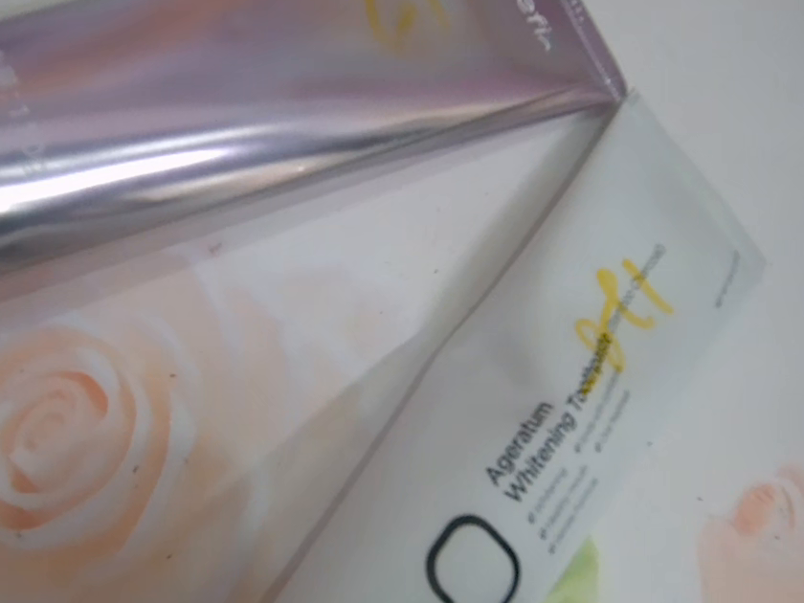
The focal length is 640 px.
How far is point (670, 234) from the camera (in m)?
0.129
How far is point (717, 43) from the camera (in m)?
0.147
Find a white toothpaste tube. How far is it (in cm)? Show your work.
Location: (450, 538)
Opposite edges: (357, 477), (541, 600)
Span in the image = √((541 - 357)² + (600 - 477)²) = 221 px
Physical span ≈ 3.7 cm
Distance = focal length · physical span / span in the image = 640 · 3.7 / 221 = 10.7 cm
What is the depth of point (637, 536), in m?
0.128
